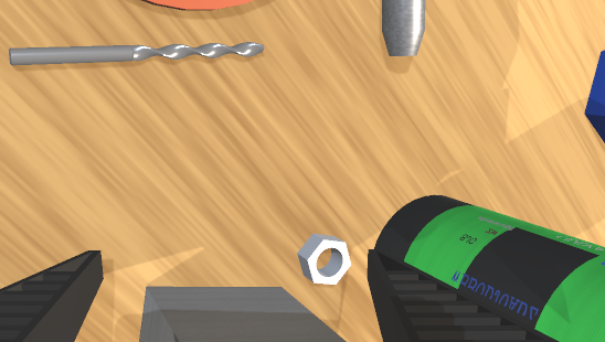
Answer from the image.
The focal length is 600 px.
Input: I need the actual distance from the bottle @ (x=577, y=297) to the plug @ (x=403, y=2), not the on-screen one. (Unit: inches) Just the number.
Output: 3
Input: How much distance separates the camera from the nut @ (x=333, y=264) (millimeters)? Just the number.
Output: 179
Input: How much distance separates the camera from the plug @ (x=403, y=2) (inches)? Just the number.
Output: 6
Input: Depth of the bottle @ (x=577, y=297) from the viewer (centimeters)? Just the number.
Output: 13
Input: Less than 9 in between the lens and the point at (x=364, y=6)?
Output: yes
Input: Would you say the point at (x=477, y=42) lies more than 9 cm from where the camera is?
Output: yes
